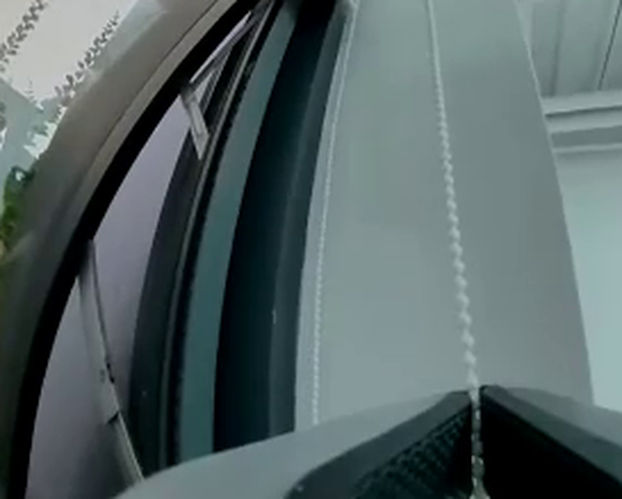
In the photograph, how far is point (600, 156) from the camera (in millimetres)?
1426

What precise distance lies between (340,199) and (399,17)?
26.9 centimetres

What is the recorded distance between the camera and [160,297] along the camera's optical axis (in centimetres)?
31.5

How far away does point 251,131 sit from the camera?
327mm

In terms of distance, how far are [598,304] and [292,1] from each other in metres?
1.736

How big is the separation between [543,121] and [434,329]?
0.688 ft

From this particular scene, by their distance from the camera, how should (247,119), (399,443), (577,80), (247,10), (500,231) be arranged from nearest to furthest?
(399,443) → (500,231) → (247,119) → (247,10) → (577,80)

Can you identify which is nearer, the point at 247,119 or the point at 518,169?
the point at 518,169

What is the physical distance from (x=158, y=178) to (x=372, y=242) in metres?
0.283

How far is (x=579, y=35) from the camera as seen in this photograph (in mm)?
1149

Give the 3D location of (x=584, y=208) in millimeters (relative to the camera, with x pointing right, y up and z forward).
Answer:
(1413, 216, 1409)

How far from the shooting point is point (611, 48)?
3.687ft

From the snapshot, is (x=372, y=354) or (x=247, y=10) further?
(x=247, y=10)

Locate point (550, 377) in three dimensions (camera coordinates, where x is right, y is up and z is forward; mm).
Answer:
(154, -93, 187)

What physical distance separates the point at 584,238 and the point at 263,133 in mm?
1744

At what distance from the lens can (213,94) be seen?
39.1cm

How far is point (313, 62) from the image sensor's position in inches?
14.47

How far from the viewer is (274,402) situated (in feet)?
0.867

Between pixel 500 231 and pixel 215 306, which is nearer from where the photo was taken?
pixel 500 231

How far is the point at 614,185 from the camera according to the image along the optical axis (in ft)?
4.414

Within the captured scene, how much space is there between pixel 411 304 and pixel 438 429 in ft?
0.596

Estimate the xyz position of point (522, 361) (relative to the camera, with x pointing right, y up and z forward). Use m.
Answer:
(0.140, -0.082, 0.201)

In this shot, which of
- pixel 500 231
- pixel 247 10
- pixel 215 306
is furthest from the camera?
pixel 247 10
